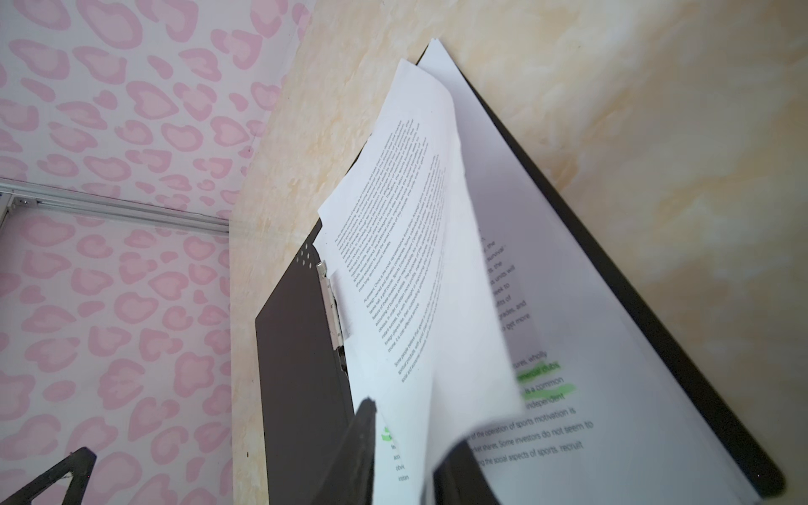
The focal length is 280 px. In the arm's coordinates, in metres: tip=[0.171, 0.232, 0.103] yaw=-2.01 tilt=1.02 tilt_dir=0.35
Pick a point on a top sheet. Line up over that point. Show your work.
Top sheet: pixel (415, 261)
Where the gripper would land: (524, 373)
Gap right in the image ≈ -0.080 m
Gap up in the image ≈ 0.066 m
Image right, in the arm's axes = (cos(yaw), sin(yaw)) = (cos(-2.01), sin(-2.01)) = (-0.425, -0.905)
Image up, in the arm's axes = (-sin(yaw), cos(yaw)) = (0.905, -0.425)
Move = gap right * image right + gap up * image up = -0.080 * (-0.425, -0.905) + 0.066 * (0.905, -0.425) = (0.094, 0.044) m
Target = tip + move = (0.171, 0.232) + (0.094, 0.044) = (0.265, 0.276) m
Distance to move = sqrt(0.094^2 + 0.044^2) = 0.104 m
Lined up before the move (within 0.02 m)? 0.104 >= 0.02, so no
